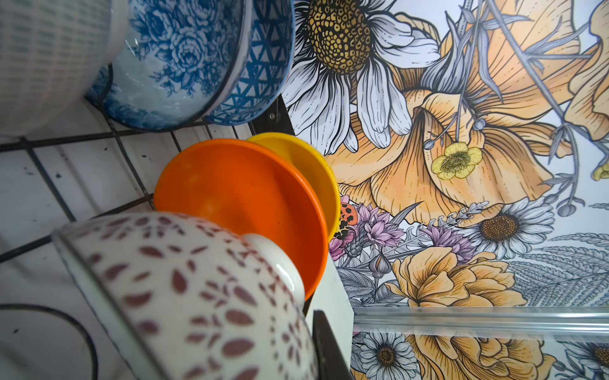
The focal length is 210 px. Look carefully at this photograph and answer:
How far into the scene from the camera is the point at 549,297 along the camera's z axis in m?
0.402

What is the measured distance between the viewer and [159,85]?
146 mm

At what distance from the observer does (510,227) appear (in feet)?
1.185

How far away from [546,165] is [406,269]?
274 millimetres

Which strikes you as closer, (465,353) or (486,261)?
(486,261)

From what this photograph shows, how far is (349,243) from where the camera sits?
0.476m

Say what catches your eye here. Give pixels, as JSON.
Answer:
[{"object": "lattice bowl", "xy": [185, 289]}]

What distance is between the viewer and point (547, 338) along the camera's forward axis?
400mm

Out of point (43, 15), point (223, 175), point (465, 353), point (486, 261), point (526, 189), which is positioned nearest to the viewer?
point (43, 15)

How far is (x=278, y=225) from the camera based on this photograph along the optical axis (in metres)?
0.149

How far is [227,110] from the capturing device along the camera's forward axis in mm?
184

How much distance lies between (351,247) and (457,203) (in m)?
0.215

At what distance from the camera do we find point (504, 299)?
43.2cm

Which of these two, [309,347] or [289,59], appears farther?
[289,59]

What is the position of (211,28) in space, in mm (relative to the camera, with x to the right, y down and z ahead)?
(-56, -105, 138)

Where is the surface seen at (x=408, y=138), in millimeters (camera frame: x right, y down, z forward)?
(175, -94, 338)

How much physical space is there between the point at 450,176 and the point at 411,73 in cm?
16.6

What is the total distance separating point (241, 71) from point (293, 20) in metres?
0.059
